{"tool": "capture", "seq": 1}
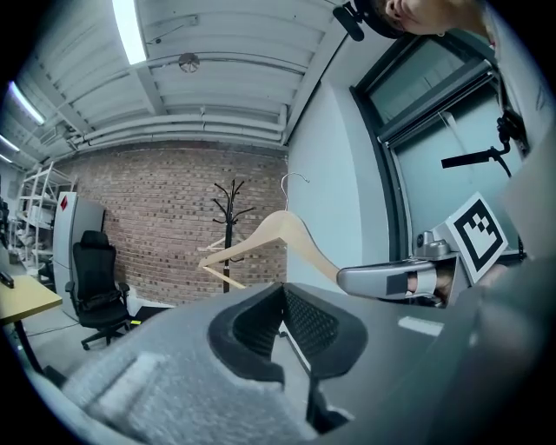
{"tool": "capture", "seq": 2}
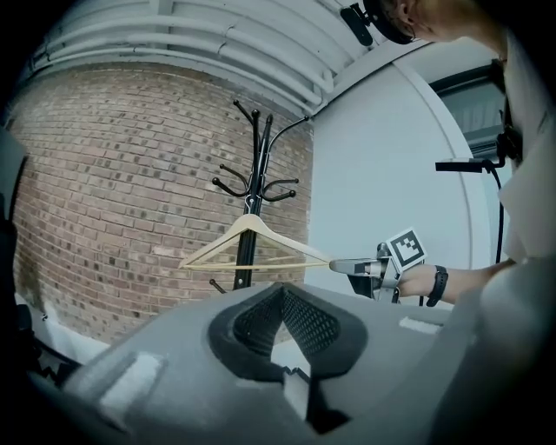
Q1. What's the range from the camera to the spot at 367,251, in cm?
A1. 68 cm.

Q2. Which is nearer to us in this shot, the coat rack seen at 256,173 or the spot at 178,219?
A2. The coat rack seen at 256,173.

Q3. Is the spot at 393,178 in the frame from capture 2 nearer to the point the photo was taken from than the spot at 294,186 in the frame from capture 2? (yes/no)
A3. Yes.

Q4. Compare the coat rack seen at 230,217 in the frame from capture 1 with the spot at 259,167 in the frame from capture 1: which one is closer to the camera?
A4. The coat rack seen at 230,217 in the frame from capture 1.

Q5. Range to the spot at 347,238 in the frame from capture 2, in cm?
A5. 80 cm.

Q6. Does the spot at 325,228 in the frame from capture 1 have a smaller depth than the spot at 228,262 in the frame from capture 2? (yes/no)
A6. No.

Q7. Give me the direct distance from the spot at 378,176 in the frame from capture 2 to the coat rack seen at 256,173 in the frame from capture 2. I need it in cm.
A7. 74 cm.

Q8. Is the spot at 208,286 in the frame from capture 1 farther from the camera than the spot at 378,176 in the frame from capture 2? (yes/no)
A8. Yes.

